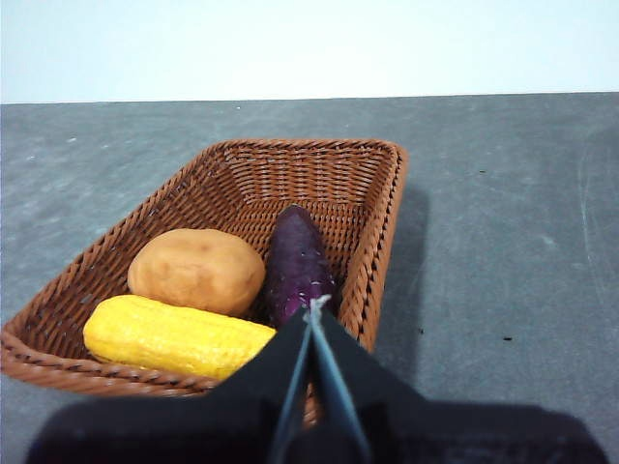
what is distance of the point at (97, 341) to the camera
About 23.7 centimetres.

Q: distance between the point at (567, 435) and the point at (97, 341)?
About 24.0 centimetres.

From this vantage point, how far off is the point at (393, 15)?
About 65.7 centimetres.

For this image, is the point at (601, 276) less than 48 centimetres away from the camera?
Yes.

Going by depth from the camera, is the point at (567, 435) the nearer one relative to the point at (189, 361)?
Yes.

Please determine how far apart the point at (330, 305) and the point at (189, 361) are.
About 8.0 centimetres.

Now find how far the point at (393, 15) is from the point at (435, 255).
About 45.9 centimetres.

